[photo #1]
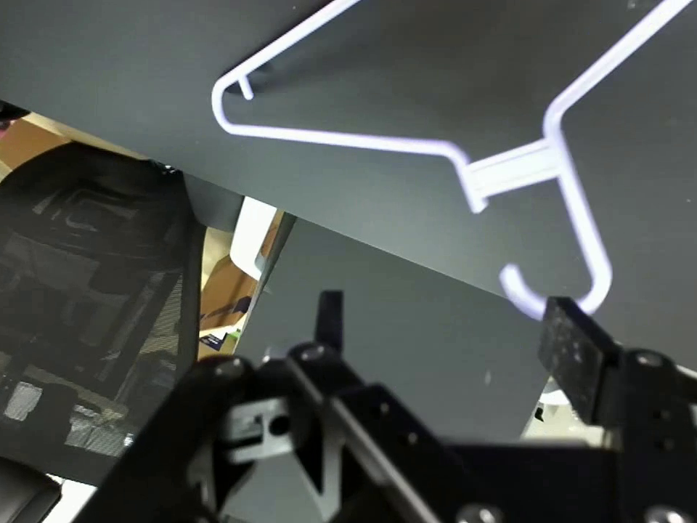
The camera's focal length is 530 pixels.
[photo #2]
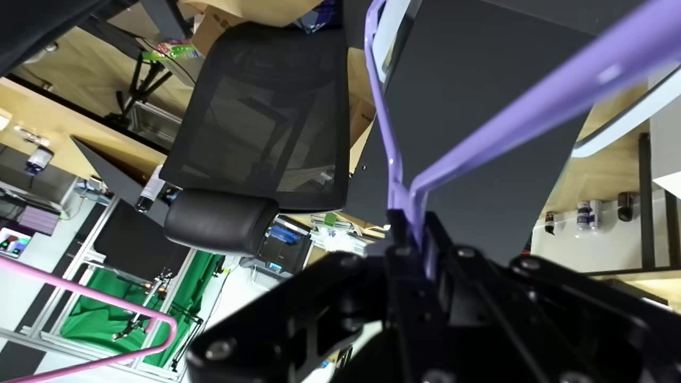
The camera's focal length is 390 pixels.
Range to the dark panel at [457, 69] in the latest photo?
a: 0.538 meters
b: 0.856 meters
b

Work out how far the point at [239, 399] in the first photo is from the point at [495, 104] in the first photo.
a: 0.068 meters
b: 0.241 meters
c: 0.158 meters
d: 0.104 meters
b

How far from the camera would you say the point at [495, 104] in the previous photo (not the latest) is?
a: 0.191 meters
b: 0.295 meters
b

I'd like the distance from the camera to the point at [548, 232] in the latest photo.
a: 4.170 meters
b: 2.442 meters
b

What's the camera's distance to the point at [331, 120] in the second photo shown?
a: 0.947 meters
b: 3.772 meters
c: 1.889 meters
a

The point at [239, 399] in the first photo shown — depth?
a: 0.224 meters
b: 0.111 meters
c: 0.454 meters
b

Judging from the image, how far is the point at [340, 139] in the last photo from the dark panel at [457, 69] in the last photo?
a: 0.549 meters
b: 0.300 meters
b

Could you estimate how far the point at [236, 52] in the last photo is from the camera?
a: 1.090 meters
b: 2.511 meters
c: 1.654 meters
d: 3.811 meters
a

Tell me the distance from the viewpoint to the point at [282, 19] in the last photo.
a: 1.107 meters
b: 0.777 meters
a

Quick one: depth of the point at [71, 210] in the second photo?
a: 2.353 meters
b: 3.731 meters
b

